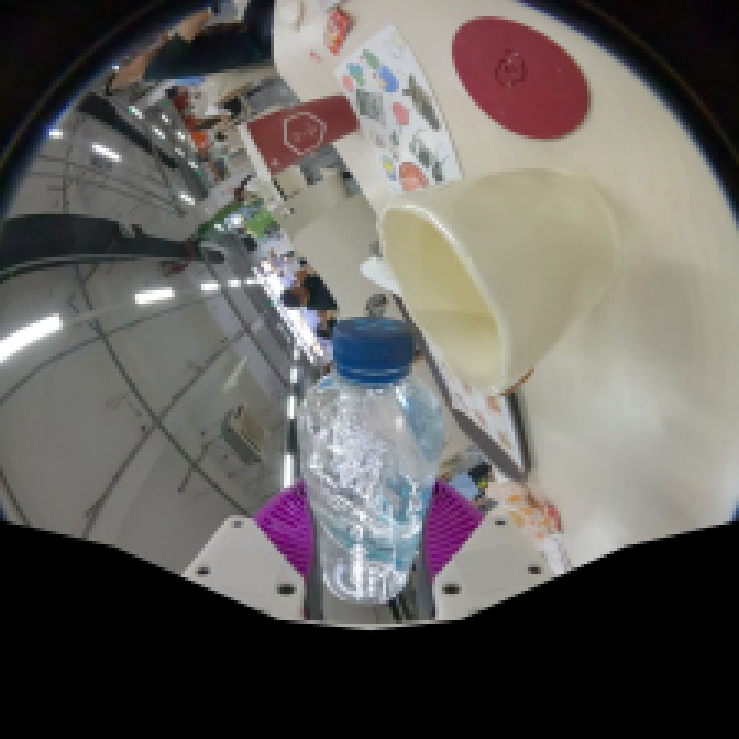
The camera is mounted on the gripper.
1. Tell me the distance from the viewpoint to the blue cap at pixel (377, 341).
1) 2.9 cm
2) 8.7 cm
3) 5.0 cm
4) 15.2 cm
2)
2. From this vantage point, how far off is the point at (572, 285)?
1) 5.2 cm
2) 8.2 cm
2)
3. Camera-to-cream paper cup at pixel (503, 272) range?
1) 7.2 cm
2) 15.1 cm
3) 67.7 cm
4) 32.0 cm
1)
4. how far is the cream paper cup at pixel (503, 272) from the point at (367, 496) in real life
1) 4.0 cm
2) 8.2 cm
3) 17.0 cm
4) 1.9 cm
2)
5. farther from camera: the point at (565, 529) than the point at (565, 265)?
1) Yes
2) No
1)
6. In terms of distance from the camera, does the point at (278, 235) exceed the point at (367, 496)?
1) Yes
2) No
1)
